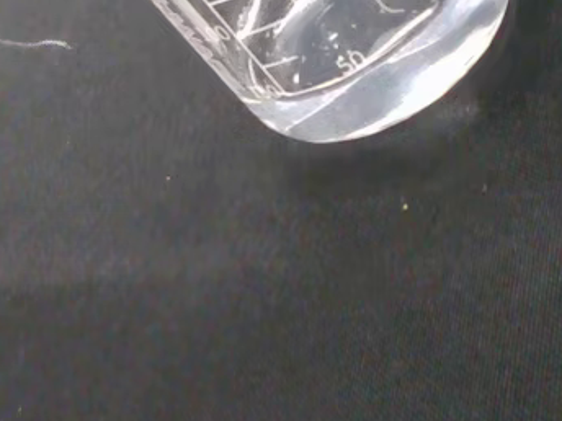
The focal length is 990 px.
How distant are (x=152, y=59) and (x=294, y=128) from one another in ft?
0.27

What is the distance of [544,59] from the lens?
0.19 m

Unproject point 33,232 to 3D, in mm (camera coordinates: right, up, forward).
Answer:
(-63, -6, 253)

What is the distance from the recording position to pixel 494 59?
0.20 m

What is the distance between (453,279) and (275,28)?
0.06 m

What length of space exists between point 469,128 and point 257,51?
0.04 metres

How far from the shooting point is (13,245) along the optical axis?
255mm

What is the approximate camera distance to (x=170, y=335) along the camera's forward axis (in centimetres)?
20.1

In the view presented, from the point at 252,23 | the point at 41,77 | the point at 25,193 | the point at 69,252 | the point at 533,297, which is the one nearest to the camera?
the point at 533,297

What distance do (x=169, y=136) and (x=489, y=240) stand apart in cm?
10.0

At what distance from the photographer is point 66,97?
28.8 cm

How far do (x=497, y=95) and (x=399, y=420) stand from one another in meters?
0.07

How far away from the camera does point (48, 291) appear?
0.767 ft

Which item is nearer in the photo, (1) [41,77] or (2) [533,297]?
(2) [533,297]

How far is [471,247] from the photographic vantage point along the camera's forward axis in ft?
0.56

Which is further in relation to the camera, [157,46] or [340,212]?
[157,46]

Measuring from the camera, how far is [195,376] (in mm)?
190

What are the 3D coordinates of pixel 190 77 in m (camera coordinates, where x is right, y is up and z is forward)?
(-0.023, 0.034, 0.254)

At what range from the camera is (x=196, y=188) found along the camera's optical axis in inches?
8.85

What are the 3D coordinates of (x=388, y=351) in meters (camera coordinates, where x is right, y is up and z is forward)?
(0.018, -0.023, 0.168)

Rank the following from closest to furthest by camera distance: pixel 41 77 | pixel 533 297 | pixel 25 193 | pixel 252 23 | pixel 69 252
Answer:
pixel 533 297 < pixel 252 23 < pixel 69 252 < pixel 25 193 < pixel 41 77

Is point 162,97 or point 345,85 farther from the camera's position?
point 162,97

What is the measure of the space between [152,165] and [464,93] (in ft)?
0.27
